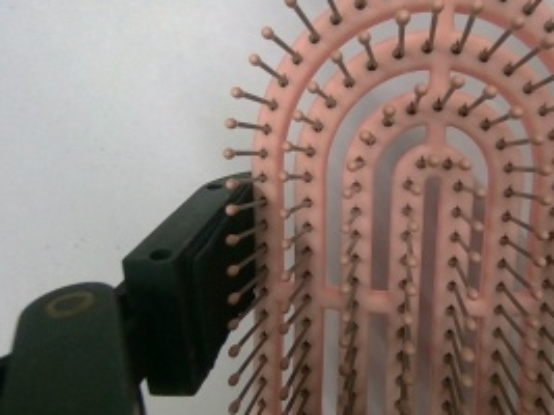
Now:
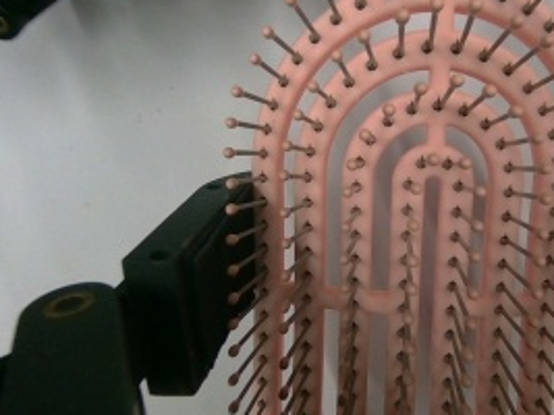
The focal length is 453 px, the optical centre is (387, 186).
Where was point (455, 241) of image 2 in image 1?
moved
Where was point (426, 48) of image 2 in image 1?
moved
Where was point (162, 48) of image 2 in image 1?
out of view
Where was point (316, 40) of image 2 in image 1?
moved
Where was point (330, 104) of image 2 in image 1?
moved
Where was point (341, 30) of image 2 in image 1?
moved
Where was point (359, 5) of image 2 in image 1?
moved
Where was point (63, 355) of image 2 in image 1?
on the gripper
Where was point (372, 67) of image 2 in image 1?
moved
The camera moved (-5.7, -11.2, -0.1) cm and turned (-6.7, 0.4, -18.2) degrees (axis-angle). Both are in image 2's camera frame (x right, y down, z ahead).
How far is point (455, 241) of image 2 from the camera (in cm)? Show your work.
In image 1: it moved, so can't triangulate
Depth by eye ≈ 8.4 cm
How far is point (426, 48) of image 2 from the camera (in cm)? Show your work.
In image 1: it moved, so can't triangulate
Depth by eye ≈ 8.0 cm
